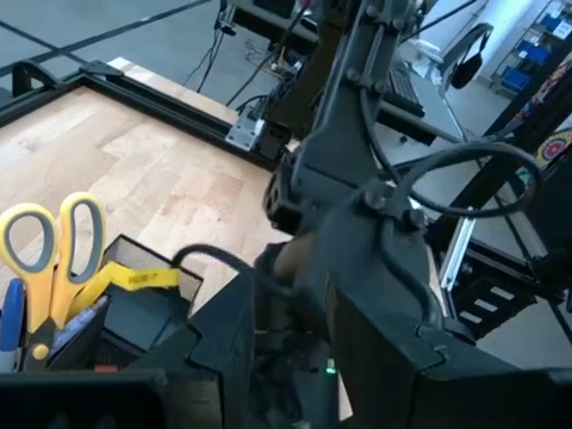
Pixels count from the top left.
> From the camera, how far is the bluish-purple pen at pixel (x=11, y=324)? [mm]
I'd say 237 mm.
> From the camera, how far is the spot at pixel (x=484, y=399)? [mm]
I'd say 45 mm.
> From the camera, how far is the spot at pixel (x=451, y=236)? [mm]
I'd say 740 mm.
> From the camera, how far is the spot at pixel (x=335, y=36)? [mm]
I'd say 446 mm.
> From the camera, how far is the spot at pixel (x=368, y=147)? [mm]
I'd say 290 mm.
> From the camera, how far is the spot at pixel (x=156, y=19)? [mm]
I'd say 3497 mm.
> What's the distance between the bluish-purple pen at pixel (x=11, y=324) and the spot at pixel (x=484, y=399)? [mm]
~284 mm
> Let me know whether the spot at pixel (x=303, y=379) is farther from the camera than 500 mm.
nope
